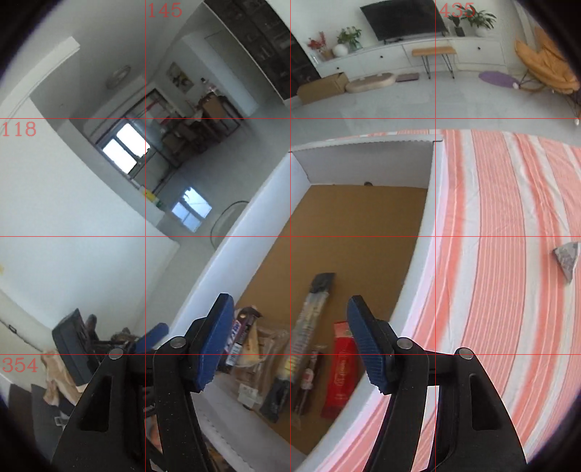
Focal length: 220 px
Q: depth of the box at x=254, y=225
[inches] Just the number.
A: 16.6
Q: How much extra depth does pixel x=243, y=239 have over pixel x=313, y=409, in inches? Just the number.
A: 7.5
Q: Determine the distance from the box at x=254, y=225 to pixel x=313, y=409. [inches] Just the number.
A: 12.8
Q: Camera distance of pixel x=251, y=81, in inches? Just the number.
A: 144.4
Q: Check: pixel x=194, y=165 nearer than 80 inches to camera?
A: no
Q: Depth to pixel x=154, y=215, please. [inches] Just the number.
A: 111.6
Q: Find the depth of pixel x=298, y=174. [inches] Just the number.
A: 18.4
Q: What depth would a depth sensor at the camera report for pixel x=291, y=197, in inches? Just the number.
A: 18.5
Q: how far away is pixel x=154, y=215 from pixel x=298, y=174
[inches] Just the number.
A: 121.1
